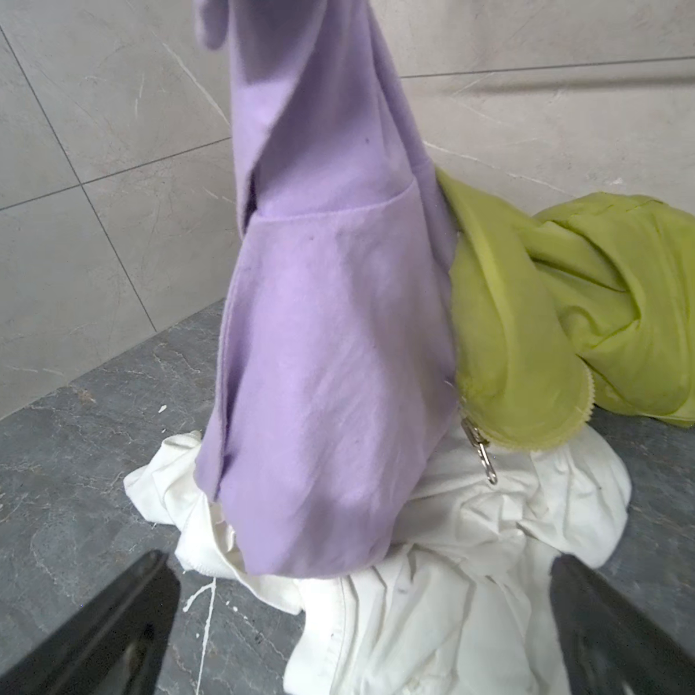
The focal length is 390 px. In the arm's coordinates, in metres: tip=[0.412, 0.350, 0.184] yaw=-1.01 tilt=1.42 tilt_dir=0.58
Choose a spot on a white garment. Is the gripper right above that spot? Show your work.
White garment: pixel (437, 621)
Going straight down, the gripper lands: below the image
Error right in the image ≈ 0.026 m
Error up in the image ≈ 0.039 m
Image right, in the arm's axes = (cos(yaw), sin(yaw)) = (cos(-1.01), sin(-1.01)) = (0.532, -0.847)
Image up, in the arm's axes = (-sin(yaw), cos(yaw)) = (0.847, 0.532)
Move = error right × image right + error up × image up = 0.026 × (0.532, -0.847) + 0.039 × (0.847, 0.532) = (0.047, -0.001) m
Goal = tip + move = (0.412, 0.350) + (0.047, -0.001) = (0.459, 0.349) m
Length of the move = √(0.047² + (-0.001)²) = 0.047 m
Lined up (within 0.02 m)? 0.047 ≥ 0.02, so no
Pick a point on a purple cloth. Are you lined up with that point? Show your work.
Purple cloth: pixel (333, 413)
Going straight down, the gripper lands: below the image
Error right in the image ≈ -0.012 m
Error up in the image ≈ 0.064 m
Image right, in the arm's axes = (cos(yaw), sin(yaw)) = (cos(-1.01), sin(-1.01)) = (0.532, -0.847)
Image up, in the arm's axes = (-sin(yaw), cos(yaw)) = (0.847, 0.532)
Move = error right × image right + error up × image up = -0.012 × (0.532, -0.847) + 0.064 × (0.847, 0.532) = (0.048, 0.044) m
Goal = tip + move = (0.412, 0.350) + (0.048, 0.044) = (0.460, 0.394) m
Length of the move = √(0.048² + 0.044²) = 0.065 m
Lined up (within 0.02 m)? 0.065 ≥ 0.02, so no
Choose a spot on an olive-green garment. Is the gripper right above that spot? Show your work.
Olive-green garment: pixel (634, 310)
Going straight down, the gripper lands: below the image
Error right in the image ≈ 0.164 m
Error up in the image ≈ 0.153 m
Image right, in the arm's axes = (cos(yaw), sin(yaw)) = (cos(-1.01), sin(-1.01)) = (0.532, -0.847)
Image up, in the arm's axes = (-sin(yaw), cos(yaw)) = (0.847, 0.532)
Move = error right × image right + error up × image up = 0.164 × (0.532, -0.847) + 0.153 × (0.847, 0.532) = (0.217, -0.058) m
Goal = tip + move = (0.412, 0.350) + (0.217, -0.058) = (0.629, 0.292) m
Length of the move = √(0.217² + (-0.058)²) = 0.225 m
Lined up (within 0.02 m)? 0.225 ≥ 0.02, so no
